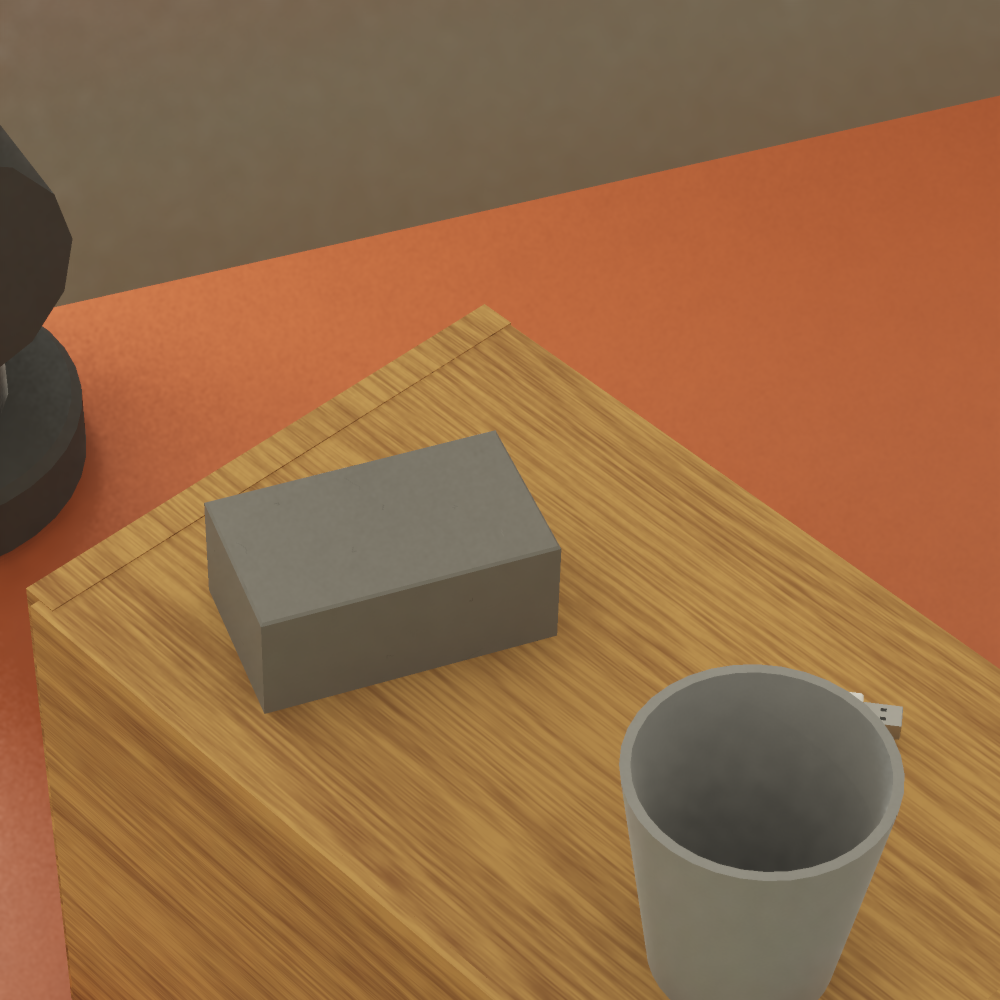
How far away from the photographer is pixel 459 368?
111.9 cm

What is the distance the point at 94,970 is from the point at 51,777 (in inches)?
3.56

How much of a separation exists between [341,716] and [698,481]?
152 mm

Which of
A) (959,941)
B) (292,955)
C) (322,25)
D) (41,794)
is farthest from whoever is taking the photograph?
(322,25)

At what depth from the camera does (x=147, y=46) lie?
5.048ft

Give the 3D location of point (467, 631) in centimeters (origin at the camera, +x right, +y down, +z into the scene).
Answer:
(-1.0, 4.0, 101.5)

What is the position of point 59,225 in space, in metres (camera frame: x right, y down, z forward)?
(-0.165, -0.103, 1.259)

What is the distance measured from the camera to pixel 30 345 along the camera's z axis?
1.38m

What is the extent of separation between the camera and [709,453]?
139.4 cm

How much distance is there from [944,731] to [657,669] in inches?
3.48

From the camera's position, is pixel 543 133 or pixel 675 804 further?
pixel 543 133

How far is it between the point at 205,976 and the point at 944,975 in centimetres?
25.8

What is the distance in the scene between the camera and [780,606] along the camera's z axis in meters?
1.04

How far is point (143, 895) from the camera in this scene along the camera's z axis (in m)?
1.08

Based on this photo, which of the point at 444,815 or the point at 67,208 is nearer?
the point at 444,815

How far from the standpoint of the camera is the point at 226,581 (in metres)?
1.01

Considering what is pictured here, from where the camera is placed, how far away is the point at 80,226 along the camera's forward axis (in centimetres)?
159.6
